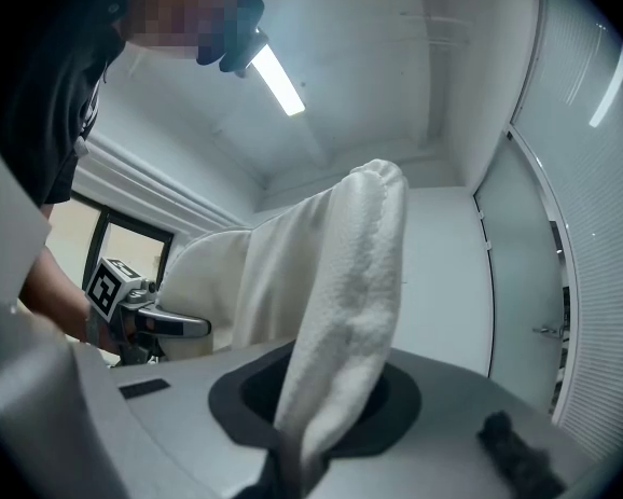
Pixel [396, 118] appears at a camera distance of 187cm.
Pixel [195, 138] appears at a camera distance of 180cm.
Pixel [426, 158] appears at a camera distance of 201cm.
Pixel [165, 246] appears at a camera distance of 180cm.
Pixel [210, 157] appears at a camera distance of 206cm.
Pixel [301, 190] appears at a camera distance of 272cm.
